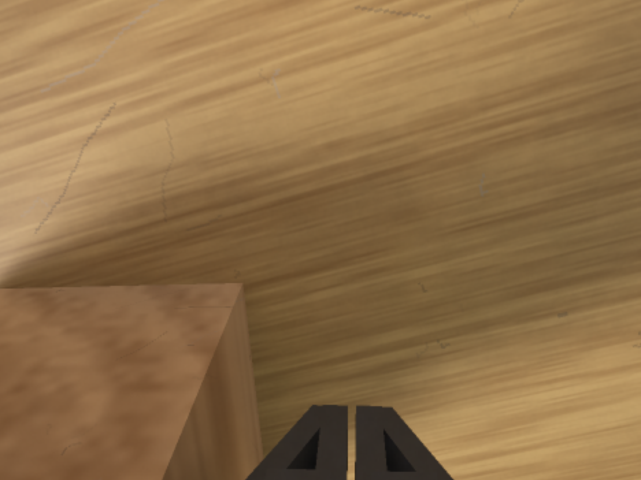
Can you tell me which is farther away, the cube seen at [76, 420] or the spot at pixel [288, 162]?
spot at pixel [288, 162]

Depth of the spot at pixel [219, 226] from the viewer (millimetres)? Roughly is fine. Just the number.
92

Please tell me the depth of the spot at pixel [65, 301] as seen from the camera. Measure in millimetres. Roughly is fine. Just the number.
93

